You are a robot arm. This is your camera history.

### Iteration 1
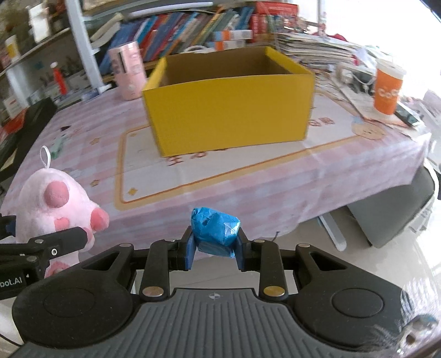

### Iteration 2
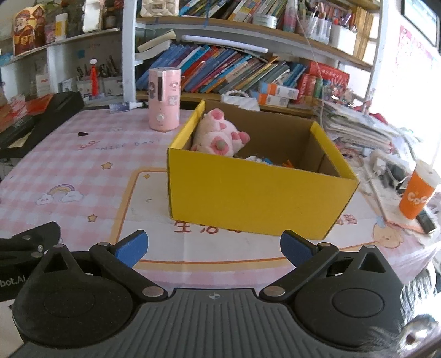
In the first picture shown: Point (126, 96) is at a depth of 51.4 cm.
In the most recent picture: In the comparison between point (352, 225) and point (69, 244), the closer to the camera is point (69, 244).
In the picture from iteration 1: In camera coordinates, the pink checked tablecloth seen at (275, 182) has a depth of 27.8 cm.
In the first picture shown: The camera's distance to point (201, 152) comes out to 32.7 cm.
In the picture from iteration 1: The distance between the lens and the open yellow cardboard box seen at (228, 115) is 27.9 cm.
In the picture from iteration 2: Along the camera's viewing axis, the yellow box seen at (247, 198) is 25.0 cm out.
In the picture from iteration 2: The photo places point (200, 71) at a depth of 68.1 cm.
